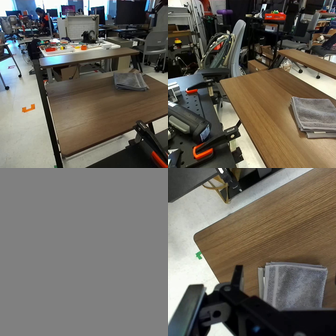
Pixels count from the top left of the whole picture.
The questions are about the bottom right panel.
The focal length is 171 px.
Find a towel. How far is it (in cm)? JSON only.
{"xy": [298, 285], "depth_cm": 48.4}
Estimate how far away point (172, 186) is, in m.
0.39
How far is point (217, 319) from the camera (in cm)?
11.4
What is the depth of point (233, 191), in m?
1.04
